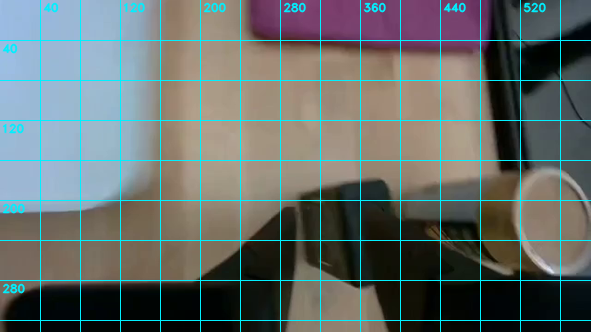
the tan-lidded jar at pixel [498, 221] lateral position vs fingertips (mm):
99 to the right
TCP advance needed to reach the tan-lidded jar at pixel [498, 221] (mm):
45
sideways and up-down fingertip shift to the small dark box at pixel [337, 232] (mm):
12 to the right, 37 down
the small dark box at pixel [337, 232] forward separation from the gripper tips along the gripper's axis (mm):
48
